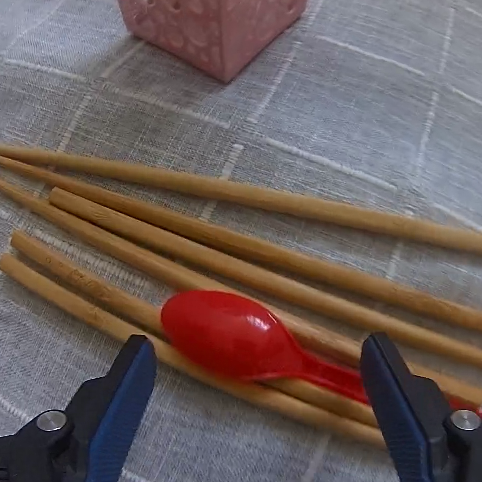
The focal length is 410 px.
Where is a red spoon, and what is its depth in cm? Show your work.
Position in the image: (231, 333)
Endpoints: (255, 382), (277, 316)
Apparent size = sqrt((277 - 255)**2 + (382 - 316)**2) = 70 px
Actual size ~ 2.2 cm
Depth = focal length * actual size / apparent size = 410 * 2.2 / 70 = 12.9 cm
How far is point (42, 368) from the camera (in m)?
0.130
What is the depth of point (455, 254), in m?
0.143
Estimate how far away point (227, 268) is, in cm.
13.8
